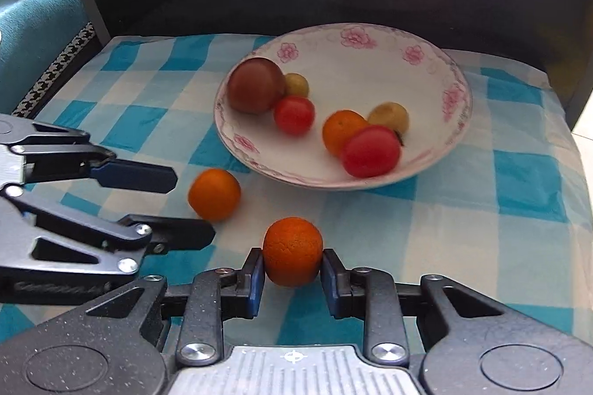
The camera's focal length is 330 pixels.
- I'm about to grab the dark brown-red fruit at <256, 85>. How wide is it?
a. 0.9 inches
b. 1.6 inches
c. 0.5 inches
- b.
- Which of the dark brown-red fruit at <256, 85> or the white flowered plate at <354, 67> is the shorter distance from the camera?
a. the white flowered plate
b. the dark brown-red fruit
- b.
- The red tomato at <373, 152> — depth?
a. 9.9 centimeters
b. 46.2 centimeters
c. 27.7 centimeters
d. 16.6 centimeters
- d.
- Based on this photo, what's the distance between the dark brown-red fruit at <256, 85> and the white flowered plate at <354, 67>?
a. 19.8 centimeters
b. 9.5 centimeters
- b.
